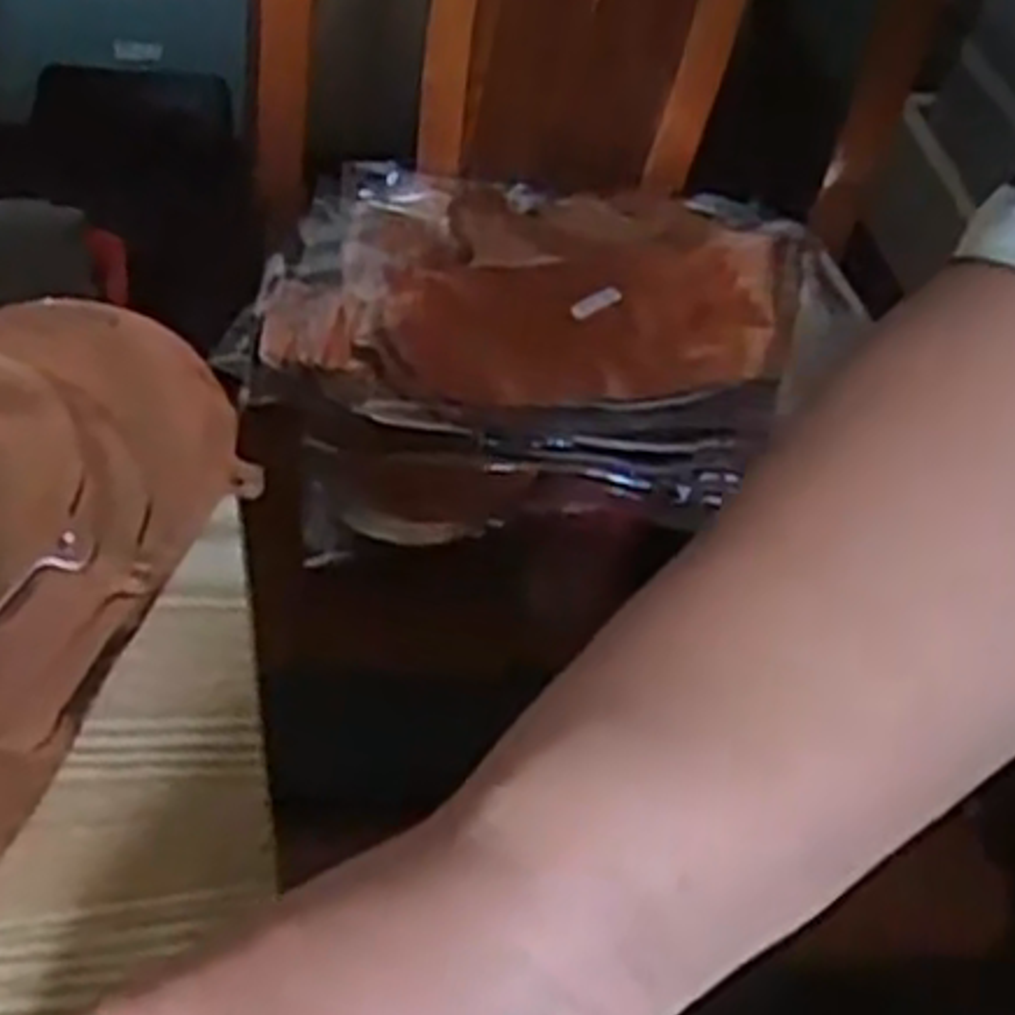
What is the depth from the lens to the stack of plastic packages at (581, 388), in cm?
85.3
